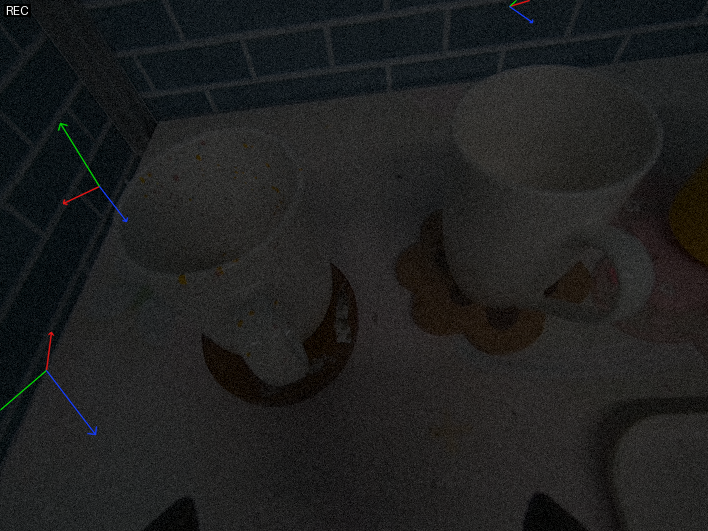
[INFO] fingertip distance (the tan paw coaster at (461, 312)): 15.1 centimetres
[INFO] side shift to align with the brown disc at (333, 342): 1.9 centimetres to the left
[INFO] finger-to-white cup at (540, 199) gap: 11.7 centimetres
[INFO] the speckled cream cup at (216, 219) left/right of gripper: Left
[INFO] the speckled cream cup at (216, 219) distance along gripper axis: 14.2 centimetres
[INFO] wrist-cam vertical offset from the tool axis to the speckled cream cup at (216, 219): 4.1 centimetres up
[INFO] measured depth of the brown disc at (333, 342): 21.5 centimetres
